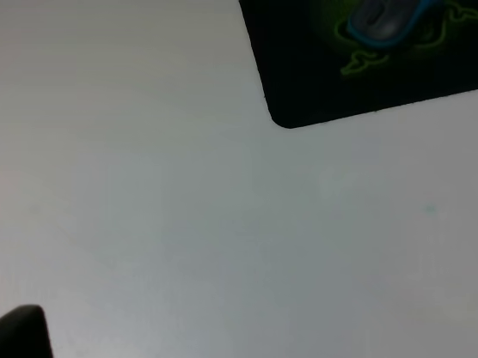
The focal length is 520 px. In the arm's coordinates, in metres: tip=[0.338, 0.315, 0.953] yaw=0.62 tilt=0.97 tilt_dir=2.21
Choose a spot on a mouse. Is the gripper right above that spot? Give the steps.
Mouse: pixel (380, 23)
Where the gripper would land: below the image
Offset right in the image ≈ 0.114 m
Offset up in the image ≈ 0.356 m
Image right, in the arm's axes = (cos(yaw), sin(yaw)) = (cos(0.62), sin(0.62)) = (0.814, 0.581)
Image up, in the arm's axes = (-sin(yaw), cos(yaw)) = (-0.581, 0.814)
Move = offset right × image right + offset up × image up = 0.114 × (0.814, 0.581) + 0.356 × (-0.581, 0.814) = (-0.114, 0.356) m
New position = tip + move = (0.338, 0.315) + (-0.114, 0.356) = (0.224, 0.671) m
Length of the move = √((-0.114)² + 0.356²) = 0.374 m
Lined up (within 0.02 m)? 0.374 ≥ 0.02, so no
